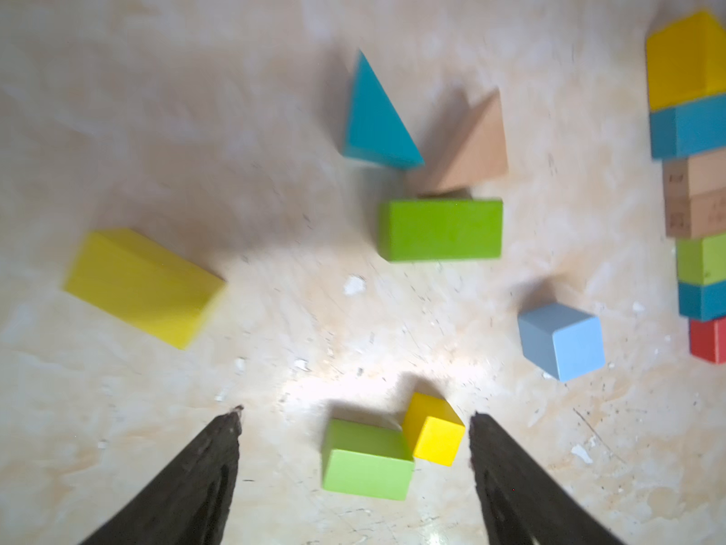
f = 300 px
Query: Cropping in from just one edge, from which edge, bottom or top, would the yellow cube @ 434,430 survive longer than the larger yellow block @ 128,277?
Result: top
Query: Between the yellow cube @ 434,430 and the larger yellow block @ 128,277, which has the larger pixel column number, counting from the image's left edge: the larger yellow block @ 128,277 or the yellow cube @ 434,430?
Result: the yellow cube
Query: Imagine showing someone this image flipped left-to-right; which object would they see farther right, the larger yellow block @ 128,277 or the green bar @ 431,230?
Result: the larger yellow block
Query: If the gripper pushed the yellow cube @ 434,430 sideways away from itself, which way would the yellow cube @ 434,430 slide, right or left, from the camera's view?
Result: right
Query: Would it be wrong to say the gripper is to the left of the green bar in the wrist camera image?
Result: no
